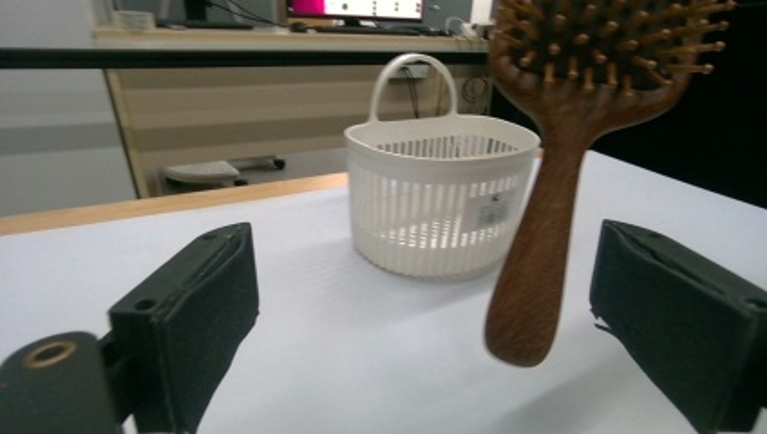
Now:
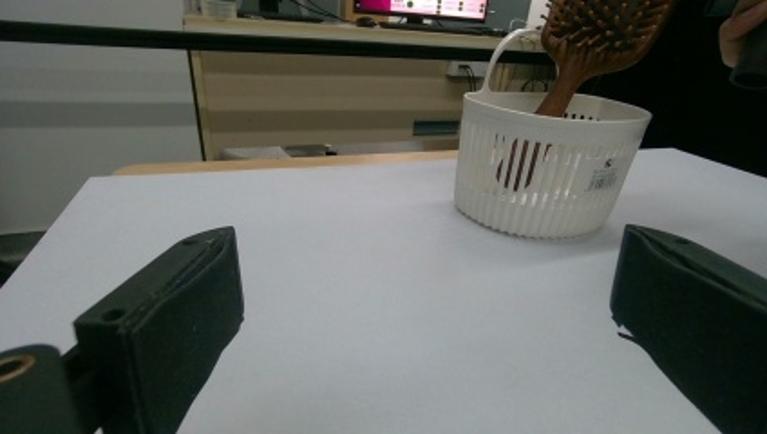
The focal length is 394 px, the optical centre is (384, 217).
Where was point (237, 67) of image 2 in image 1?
[162, 82]
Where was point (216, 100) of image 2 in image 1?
[141, 117]
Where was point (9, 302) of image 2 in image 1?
out of view
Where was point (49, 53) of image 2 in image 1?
out of view
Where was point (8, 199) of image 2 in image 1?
out of view
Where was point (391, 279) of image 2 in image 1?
[264, 350]
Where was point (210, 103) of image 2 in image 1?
[135, 121]
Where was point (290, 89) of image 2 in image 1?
[222, 101]
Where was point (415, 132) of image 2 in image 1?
hidden
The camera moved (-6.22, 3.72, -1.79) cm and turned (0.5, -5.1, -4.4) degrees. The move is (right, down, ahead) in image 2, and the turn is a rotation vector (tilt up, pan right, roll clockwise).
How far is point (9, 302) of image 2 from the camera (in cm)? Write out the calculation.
Same point in image 1: out of view, so can't triangulate
Estimated depth ~ 21.7 cm
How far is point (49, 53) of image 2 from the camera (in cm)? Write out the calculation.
Same point in image 1: out of view, so can't triangulate
Estimated depth ~ 107.5 cm
